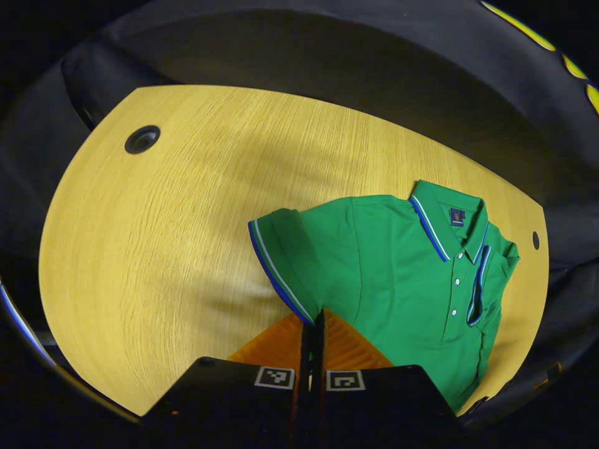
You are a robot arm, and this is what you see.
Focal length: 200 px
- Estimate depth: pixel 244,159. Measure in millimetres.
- 201 millimetres.
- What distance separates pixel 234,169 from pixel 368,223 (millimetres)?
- ~155 millimetres
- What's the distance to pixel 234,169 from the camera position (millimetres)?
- About 198 millimetres.
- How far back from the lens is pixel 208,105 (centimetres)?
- Maybe 20.2 centimetres.
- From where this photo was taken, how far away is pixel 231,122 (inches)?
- 8.0 inches.
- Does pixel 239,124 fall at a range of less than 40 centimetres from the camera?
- Yes.
